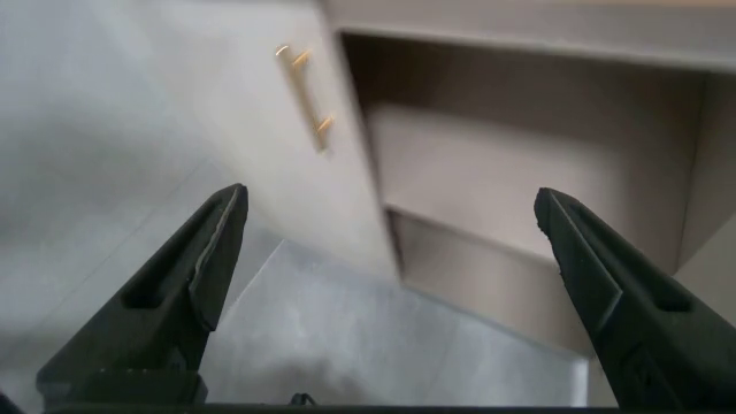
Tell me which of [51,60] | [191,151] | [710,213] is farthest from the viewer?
[191,151]

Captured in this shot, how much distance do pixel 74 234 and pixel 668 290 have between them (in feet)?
2.555

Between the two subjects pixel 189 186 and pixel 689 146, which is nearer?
pixel 689 146

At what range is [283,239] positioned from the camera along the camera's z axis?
108.1 cm

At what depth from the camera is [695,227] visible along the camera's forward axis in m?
0.394

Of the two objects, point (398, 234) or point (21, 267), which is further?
point (398, 234)

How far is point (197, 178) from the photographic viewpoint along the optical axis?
785 millimetres

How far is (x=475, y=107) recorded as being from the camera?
69.1 centimetres

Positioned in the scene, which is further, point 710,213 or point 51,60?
point 51,60

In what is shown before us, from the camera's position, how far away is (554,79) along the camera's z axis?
2.283 ft

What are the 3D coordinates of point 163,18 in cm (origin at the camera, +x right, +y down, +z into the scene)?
(-24.9, -22.7, 45.5)

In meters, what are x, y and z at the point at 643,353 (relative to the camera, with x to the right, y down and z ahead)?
(0.054, 0.029, 0.074)

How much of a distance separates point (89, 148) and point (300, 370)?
61.0cm

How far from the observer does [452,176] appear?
60.3 centimetres

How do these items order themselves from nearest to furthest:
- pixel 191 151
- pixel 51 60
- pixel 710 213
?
pixel 710 213 → pixel 51 60 → pixel 191 151

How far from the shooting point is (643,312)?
0.074m

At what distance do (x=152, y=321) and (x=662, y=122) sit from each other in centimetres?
73.5

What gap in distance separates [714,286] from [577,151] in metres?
0.320

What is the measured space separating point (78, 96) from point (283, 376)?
0.675 m

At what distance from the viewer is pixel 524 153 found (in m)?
0.602

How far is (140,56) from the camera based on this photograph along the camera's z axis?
0.576m

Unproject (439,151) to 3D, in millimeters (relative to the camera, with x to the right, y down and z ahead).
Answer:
(122, -92, 641)

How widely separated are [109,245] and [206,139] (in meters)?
0.258
